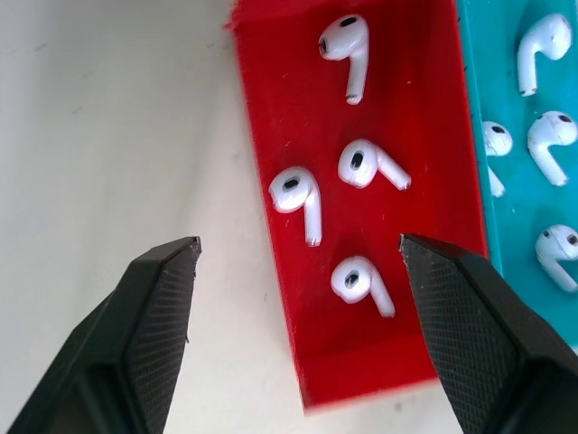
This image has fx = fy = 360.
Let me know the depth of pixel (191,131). around 17.5 cm
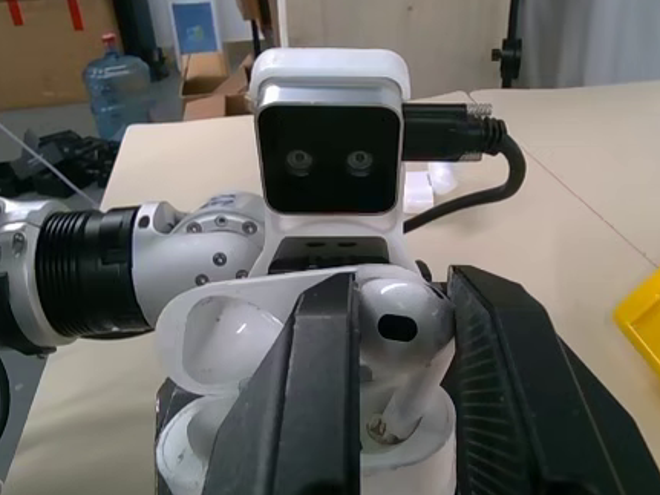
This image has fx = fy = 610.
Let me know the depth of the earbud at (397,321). around 9.7 cm
